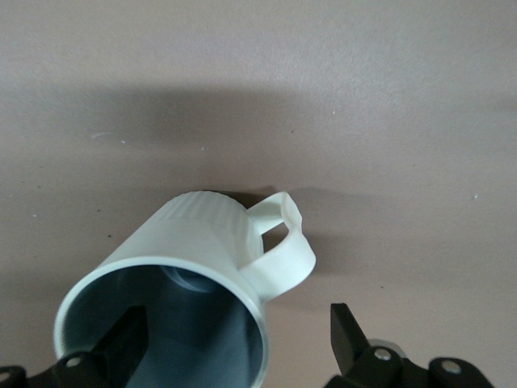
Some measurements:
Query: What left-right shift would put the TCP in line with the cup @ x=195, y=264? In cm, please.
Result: left 1.4
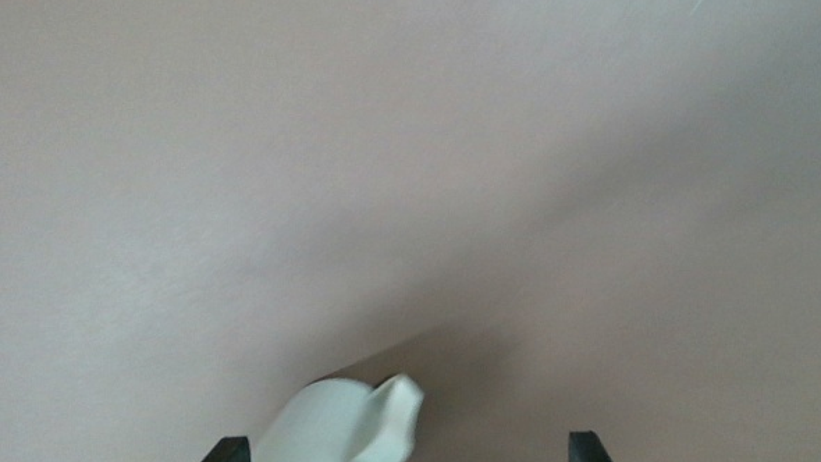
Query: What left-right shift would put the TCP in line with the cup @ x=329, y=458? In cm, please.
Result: left 4.5
